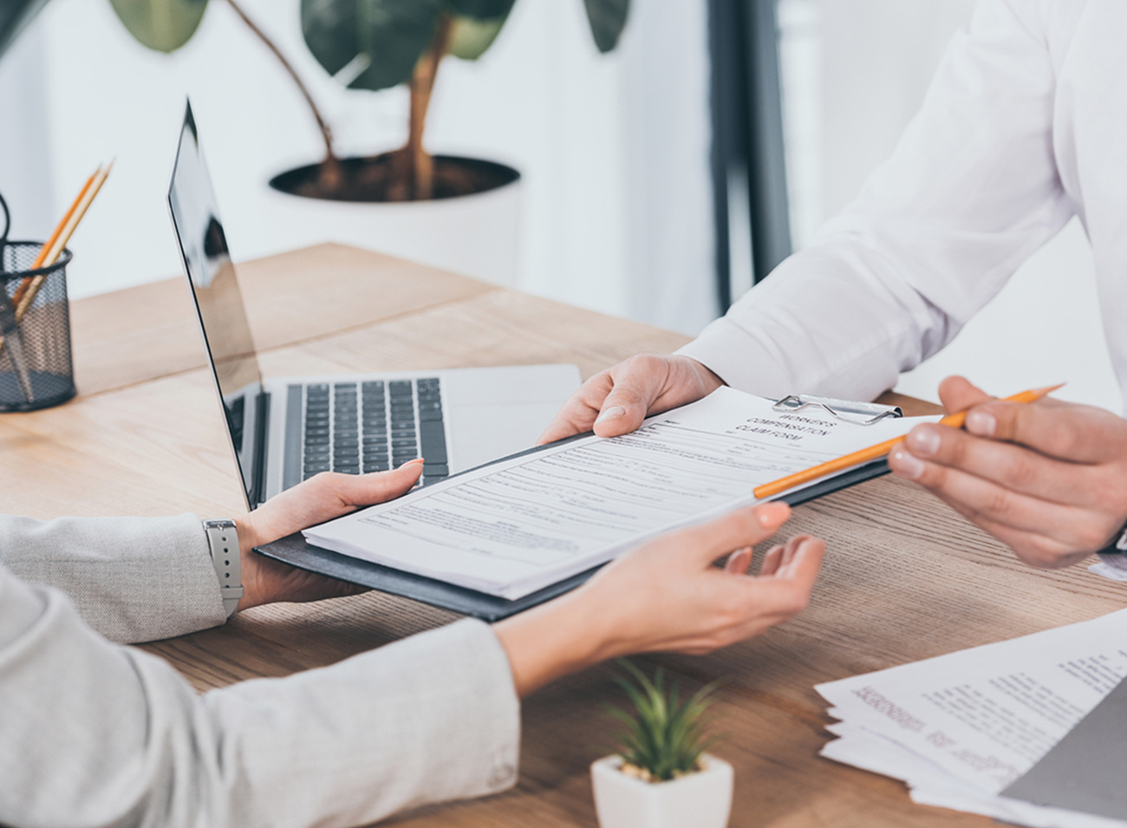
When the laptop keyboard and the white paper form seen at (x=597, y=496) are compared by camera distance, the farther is the laptop keyboard.
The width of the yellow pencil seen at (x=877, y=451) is 6 millimetres.
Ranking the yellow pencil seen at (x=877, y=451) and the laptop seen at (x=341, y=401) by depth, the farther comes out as the laptop.
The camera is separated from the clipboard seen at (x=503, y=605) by 837 millimetres.
